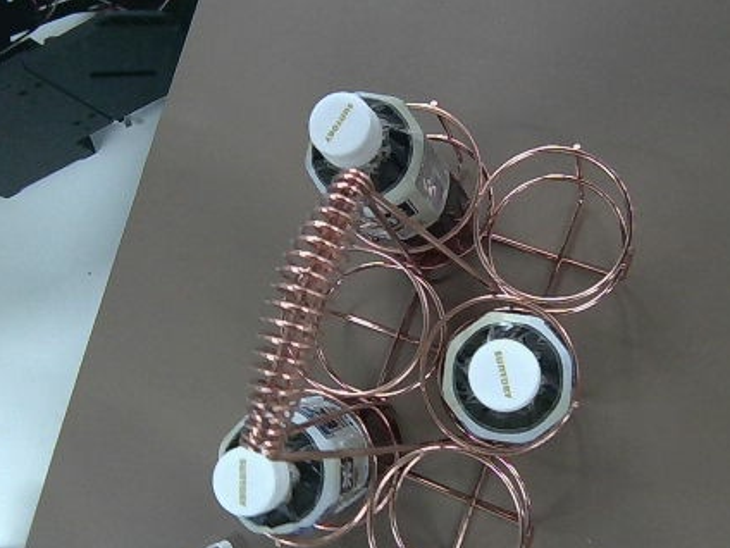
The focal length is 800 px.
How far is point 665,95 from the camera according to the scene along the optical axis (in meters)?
0.538

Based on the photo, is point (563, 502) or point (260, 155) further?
point (260, 155)

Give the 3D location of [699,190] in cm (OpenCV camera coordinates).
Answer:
(22.2, -5.6, 52.2)

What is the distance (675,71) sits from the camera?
538 mm

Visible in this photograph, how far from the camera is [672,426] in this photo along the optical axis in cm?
50.3

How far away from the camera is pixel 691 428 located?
0.500 meters

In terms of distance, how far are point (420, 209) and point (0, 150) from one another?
0.442 meters

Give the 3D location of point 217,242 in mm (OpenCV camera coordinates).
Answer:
(-109, -23, 607)

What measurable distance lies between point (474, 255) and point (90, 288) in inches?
14.67

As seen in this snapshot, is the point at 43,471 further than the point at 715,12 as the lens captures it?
Yes

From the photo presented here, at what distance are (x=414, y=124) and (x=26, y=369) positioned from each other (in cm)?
50.8

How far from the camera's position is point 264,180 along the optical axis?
0.605 m

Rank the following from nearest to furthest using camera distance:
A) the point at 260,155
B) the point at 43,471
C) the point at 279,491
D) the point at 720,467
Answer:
the point at 279,491, the point at 720,467, the point at 260,155, the point at 43,471

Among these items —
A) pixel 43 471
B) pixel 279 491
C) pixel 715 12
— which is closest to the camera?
pixel 279 491

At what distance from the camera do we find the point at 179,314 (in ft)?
1.989

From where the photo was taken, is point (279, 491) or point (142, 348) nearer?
point (279, 491)

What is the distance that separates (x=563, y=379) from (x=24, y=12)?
60.1 cm

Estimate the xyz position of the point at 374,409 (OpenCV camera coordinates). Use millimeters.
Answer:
(6, 92, 542)

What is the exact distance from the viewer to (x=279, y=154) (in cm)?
60.5

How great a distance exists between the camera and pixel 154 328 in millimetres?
610

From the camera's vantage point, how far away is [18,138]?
693 millimetres

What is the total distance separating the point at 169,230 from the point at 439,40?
24.4 cm

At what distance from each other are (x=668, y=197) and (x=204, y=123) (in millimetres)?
344
